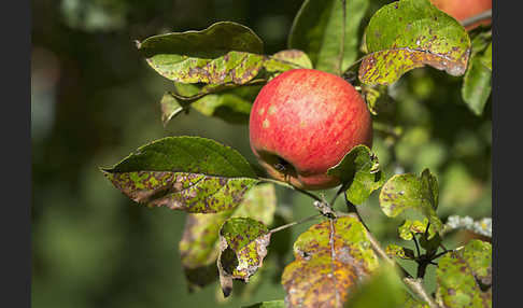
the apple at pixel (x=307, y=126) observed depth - 42.1 cm.
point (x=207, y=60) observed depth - 44.8 cm.
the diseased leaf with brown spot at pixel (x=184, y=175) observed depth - 43.3 cm.
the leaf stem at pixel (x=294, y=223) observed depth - 43.6 cm.
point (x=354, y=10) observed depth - 49.1 cm.
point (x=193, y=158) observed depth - 43.2 cm.
